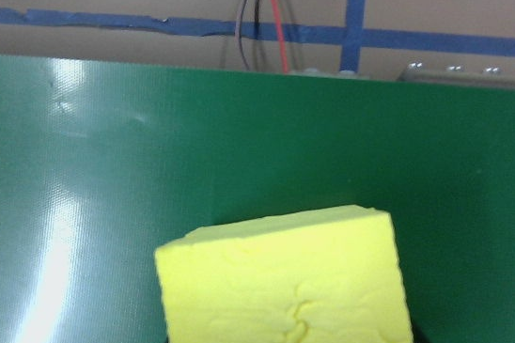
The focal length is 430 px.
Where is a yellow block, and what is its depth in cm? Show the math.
Pixel: (287, 310)
Opposite edges: (169, 336), (404, 299)
Apparent span = √((404 - 169)² + (336 - 299)²) = 238 px
Physical span ≈ 7.0 cm
Depth = focal length × physical span / apparent span = 430 × 7.0 / 238 = 12.6 cm
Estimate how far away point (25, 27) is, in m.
0.265
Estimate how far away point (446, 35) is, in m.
0.232
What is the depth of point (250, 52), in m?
0.247
